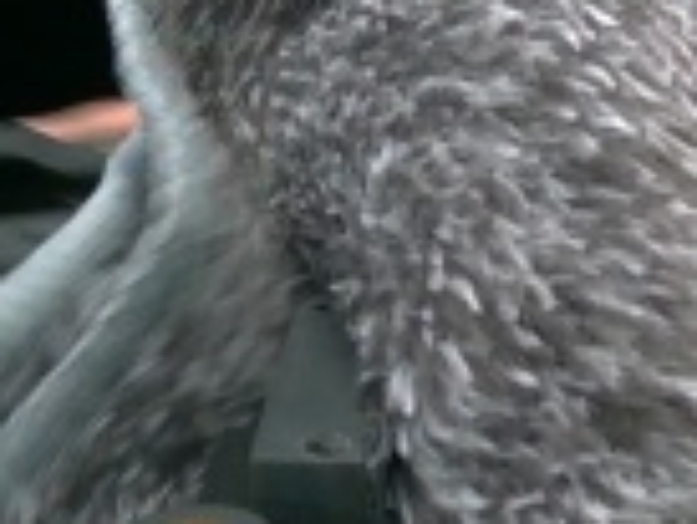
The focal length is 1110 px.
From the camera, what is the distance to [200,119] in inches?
4.38

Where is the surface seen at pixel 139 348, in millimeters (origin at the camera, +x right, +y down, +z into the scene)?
(-18, 8, 100)

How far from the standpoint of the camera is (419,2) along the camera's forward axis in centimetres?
10.2

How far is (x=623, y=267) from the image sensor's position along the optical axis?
0.271 ft

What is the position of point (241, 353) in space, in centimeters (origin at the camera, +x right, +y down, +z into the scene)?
(-0.9, 0.8, 10.0)

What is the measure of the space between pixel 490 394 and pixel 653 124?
2.7 centimetres

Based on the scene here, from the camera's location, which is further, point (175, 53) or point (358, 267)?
point (175, 53)

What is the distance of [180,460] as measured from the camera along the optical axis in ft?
0.32

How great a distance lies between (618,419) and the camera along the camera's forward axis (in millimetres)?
77

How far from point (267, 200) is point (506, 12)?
0.094 ft

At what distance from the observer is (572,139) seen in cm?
8.8

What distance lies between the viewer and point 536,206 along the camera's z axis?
86 millimetres

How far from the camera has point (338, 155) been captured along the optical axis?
0.10 meters

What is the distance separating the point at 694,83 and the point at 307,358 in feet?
0.13

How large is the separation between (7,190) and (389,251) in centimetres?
10.8

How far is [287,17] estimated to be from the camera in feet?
0.39

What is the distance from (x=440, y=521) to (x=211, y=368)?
0.03 m

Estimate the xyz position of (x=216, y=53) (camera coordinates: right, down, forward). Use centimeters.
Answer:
(-1.4, -2.2, 11.8)
